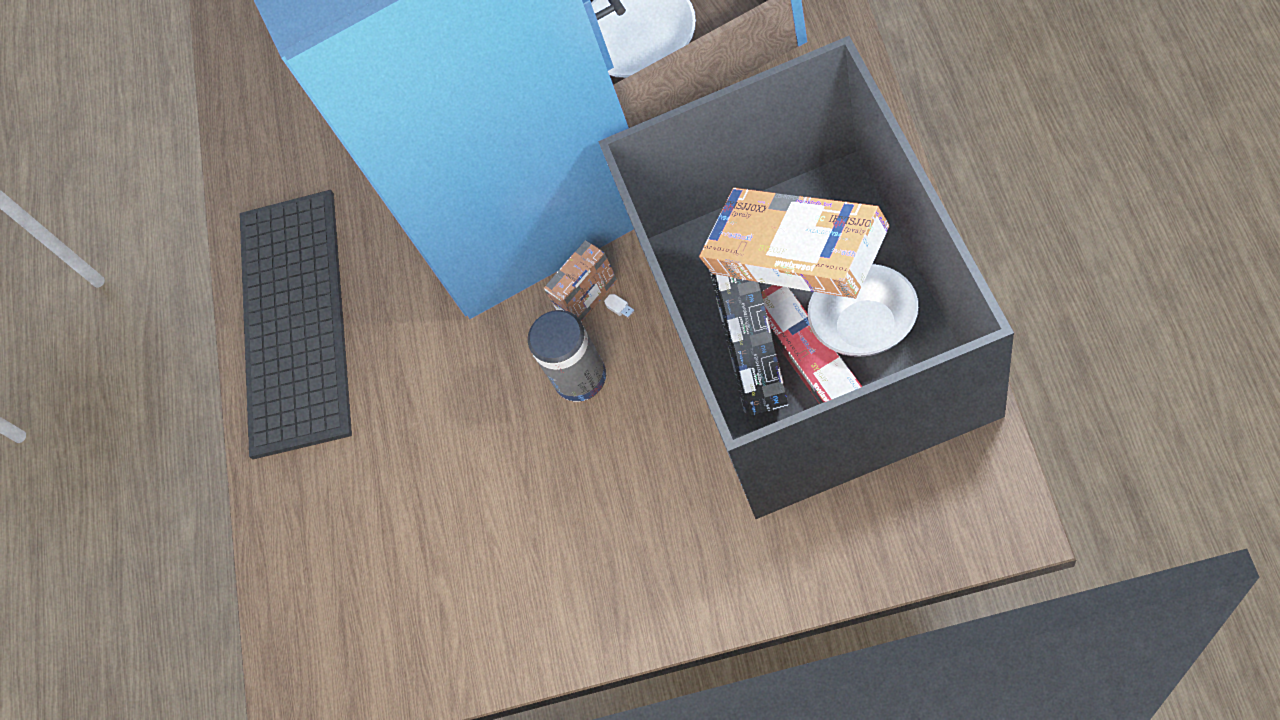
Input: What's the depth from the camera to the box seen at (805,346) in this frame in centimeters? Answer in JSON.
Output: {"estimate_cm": 157}
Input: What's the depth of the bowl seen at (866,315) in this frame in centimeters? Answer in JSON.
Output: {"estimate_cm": 158}
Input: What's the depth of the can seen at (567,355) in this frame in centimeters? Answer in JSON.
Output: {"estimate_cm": 153}
